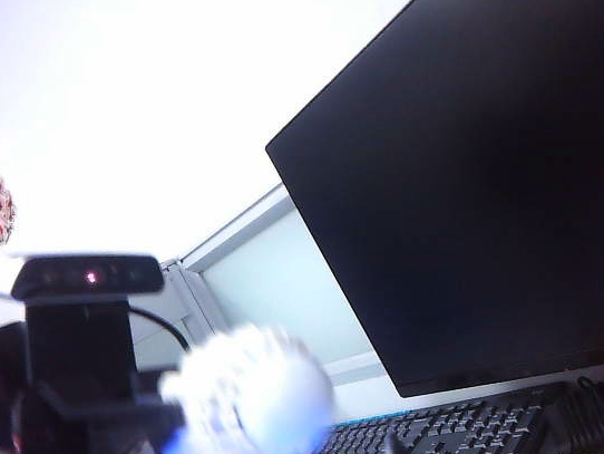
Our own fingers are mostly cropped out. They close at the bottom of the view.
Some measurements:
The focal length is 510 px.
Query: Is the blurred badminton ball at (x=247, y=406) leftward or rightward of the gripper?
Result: left
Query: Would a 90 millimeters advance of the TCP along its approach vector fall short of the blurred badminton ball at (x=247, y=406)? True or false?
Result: False
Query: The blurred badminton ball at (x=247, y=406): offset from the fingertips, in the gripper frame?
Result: Left 16 millimeters / down 53 millimeters / forward 53 millimeters
